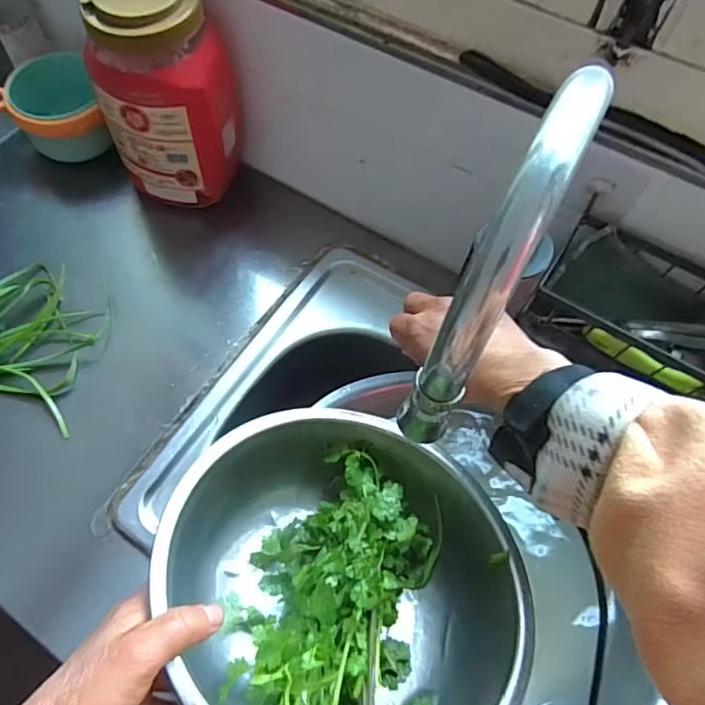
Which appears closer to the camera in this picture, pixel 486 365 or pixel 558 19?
pixel 486 365

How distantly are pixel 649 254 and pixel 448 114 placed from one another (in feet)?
0.710

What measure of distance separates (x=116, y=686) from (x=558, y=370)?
29.2 cm

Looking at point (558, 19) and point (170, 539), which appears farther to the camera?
point (558, 19)

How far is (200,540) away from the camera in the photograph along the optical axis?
334 mm

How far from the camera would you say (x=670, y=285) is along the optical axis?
505 millimetres

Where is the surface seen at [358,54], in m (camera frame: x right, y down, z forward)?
(0.003, -0.277, 0.533)

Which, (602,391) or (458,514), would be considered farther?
(458,514)

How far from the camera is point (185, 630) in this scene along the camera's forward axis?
0.258 m

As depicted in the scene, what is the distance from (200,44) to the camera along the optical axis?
1.783ft

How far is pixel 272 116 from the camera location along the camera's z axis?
0.621m

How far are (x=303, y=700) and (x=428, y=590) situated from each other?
123 millimetres

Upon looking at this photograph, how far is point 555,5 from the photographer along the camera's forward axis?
1.440 ft

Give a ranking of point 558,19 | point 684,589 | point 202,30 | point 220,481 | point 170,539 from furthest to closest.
point 202,30, point 558,19, point 220,481, point 170,539, point 684,589

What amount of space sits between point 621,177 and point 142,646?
48.5cm

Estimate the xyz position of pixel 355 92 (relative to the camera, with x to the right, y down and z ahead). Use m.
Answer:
(0.000, -0.255, 0.561)

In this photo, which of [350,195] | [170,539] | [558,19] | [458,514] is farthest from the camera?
[350,195]

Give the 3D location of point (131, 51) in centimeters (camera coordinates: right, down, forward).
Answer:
(-21.5, -28.8, 52.9)

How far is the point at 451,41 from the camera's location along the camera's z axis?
50.0 centimetres

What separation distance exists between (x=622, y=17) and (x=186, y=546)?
1.530 feet

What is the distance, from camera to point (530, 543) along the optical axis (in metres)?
0.498

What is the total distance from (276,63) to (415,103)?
0.153m

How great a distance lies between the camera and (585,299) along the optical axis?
518 mm
